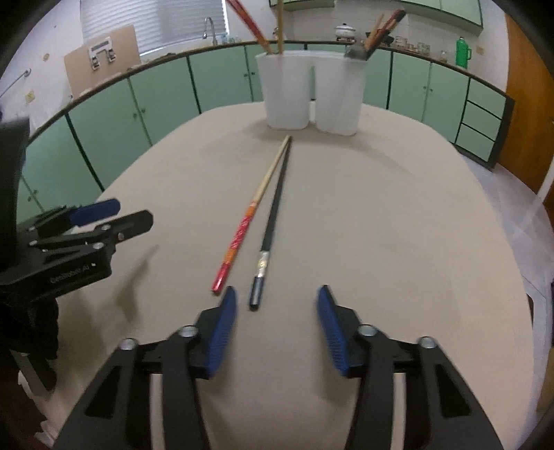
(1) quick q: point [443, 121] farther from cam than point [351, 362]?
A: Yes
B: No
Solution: A
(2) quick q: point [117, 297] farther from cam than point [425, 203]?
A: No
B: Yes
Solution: A
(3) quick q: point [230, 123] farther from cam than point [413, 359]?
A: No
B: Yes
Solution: B
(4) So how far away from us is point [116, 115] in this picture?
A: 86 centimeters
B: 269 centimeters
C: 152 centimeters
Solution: A
